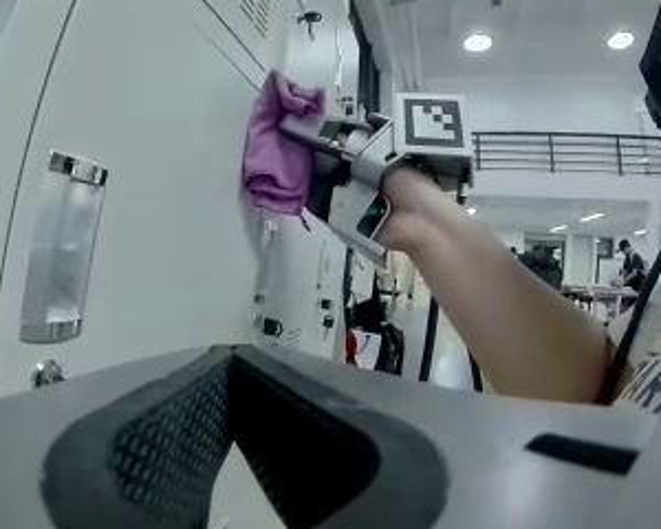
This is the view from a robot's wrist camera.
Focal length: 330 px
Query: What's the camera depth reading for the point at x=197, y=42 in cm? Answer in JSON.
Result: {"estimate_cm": 22.7}
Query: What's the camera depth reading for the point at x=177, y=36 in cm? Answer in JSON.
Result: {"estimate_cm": 20.2}
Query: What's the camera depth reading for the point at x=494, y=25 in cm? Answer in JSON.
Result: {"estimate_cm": 498.0}
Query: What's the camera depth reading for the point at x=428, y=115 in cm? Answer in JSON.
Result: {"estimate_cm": 28.4}
